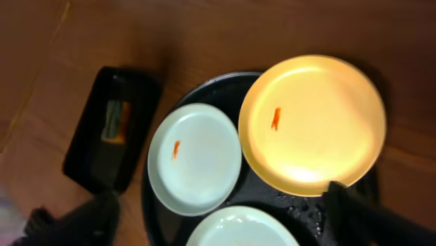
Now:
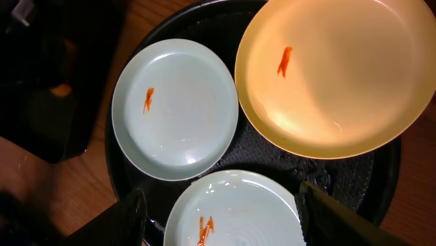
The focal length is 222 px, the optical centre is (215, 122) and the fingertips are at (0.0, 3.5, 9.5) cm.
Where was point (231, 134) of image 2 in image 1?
[236, 176]
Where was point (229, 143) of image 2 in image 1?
[235, 183]
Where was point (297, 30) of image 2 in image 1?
[283, 95]
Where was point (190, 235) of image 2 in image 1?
out of view
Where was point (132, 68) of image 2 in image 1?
[165, 126]
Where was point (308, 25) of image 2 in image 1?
[291, 91]
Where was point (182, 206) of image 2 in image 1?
[198, 239]
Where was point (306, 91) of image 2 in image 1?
[294, 141]
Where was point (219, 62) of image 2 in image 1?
[228, 120]
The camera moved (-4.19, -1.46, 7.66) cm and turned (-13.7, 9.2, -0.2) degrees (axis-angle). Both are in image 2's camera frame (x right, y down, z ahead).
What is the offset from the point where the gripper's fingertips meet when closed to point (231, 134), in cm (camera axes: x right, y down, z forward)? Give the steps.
In image 1: (236, 176)
Lens distortion: small
Without the rotation = (236, 176) rotated by (13.7, -9.2, 0.2) degrees = (200, 122)
Disparity in x = 200 - 231 = -31 px
Pixels from centre = 200 - 215 = -15 px
Depth = (focal length · move right - pixels from centre · move ahead) / disparity = (222 · (-4.19) - (-15) · 7.66) / (-31) = (-930.18 - (-114.9)) / (-31) = -815.28 / (-31) = 26.3 cm
Right of the camera = (x - centre x) · depth / focal length = (231 - 215) · 26.3 / 222 = 1.9 cm
Down from the camera = (y - centre y) · depth / focal length = (134 - 122) · 26.3 / 222 = 1.4 cm
Offset = (right, down, depth) - fingertips = (1.9, 1.4, 26.3) - (0.0, 3.5, 9.5) = (1.9, -2.1, 16.8) cm
If I closed now, would that point be between the fingertips? no
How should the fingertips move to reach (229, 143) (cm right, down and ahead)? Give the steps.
In image 1: (235, 183)
Lens distortion: small
Without the rotation = (235, 183) rotated by (13.7, -9.2, 0.2) degrees = (199, 128)
Disparity in x = 199 - 229 = -30 px
Pixels from centre = 199 - 215 = -16 px
Depth = (focal length · move right - pixels from centre · move ahead) / disparity = (222 · (-4.19) - (-16) · 7.66) / (-30) = (-930.18 - (-122.56)) / (-30) = -807.62 / (-30) = 26.9 cm
Right of the camera = (x - centre x) · depth / focal length = (229 - 215) · 26.9 / 222 = 1.7 cm
Down from the camera = (y - centre y) · depth / focal length = (143 - 122) · 26.9 / 222 = 2.5 cm
Offset = (right, down, depth) - fingertips = (1.7, 2.5, 26.9) - (0.0, 3.5, 9.5) = (1.7, -1.0, 17.4) cm
If I closed now, would that point be between the fingertips? no
